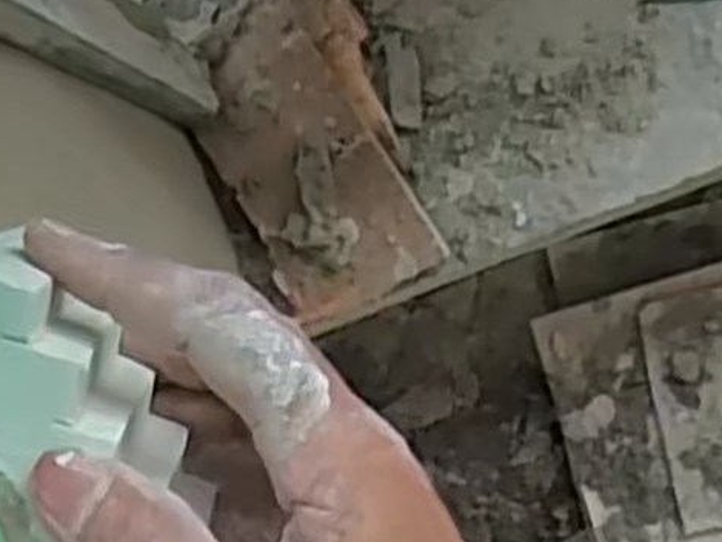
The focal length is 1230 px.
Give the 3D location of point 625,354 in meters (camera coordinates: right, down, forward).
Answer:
(0.183, 0.058, 0.863)

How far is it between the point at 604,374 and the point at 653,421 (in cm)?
4.6

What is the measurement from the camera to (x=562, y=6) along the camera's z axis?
0.658 meters

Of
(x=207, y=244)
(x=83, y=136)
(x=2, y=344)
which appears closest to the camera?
(x=2, y=344)

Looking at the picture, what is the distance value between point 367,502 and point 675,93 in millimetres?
452

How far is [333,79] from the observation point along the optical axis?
25.94 inches

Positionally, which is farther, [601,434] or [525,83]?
[601,434]

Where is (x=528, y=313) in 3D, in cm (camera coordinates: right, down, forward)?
(12.3, 3.1, 91.0)

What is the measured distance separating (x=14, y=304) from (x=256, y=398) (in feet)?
0.182

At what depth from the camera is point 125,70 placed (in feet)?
1.733

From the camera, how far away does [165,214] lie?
1.912 feet

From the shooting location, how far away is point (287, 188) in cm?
66.1

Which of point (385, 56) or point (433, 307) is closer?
point (385, 56)

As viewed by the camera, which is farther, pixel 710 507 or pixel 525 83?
pixel 710 507

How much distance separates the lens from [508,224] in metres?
0.660

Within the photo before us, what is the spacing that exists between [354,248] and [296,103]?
0.084 m

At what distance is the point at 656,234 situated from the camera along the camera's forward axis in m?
0.889

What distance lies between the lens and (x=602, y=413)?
2.815 feet

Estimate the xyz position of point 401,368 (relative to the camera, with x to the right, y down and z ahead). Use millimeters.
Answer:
(30, 73, 918)

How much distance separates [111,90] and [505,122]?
22.0cm

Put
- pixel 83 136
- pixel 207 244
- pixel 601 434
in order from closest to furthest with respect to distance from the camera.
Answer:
pixel 83 136, pixel 207 244, pixel 601 434

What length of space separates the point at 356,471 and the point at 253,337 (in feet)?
0.119

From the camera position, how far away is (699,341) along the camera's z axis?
0.853m
